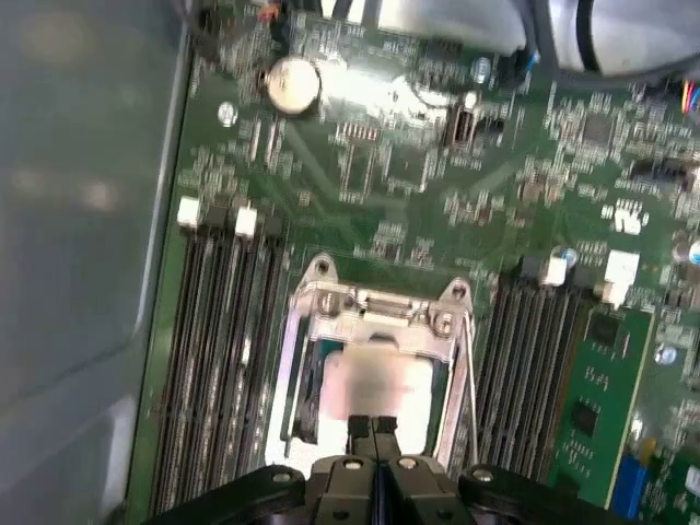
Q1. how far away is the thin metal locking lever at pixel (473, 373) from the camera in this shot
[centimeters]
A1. 17.6cm

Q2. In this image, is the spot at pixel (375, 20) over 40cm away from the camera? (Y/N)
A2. N

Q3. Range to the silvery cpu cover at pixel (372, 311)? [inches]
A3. 6.6in

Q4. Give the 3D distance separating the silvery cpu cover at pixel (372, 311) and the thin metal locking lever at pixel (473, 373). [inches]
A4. 1.9in

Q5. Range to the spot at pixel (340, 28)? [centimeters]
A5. 16.7cm

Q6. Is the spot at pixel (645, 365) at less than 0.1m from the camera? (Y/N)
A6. N

